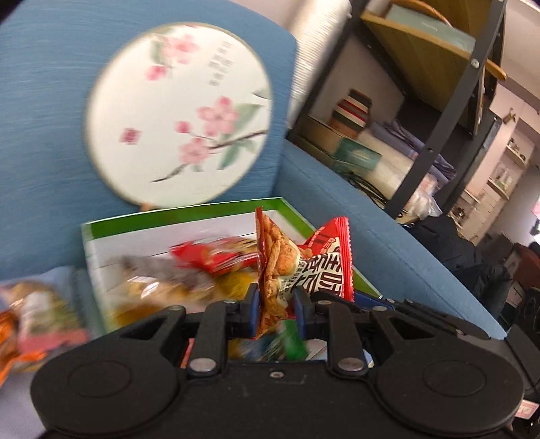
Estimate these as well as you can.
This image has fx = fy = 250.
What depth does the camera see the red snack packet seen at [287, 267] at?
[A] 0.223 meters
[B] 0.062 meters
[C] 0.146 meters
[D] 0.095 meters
C
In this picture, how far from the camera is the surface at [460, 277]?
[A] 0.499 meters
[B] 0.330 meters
B
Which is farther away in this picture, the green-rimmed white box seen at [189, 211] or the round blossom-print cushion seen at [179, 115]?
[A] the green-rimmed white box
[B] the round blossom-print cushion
A
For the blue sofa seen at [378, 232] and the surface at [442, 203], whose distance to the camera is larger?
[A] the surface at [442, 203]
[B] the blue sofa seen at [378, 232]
A
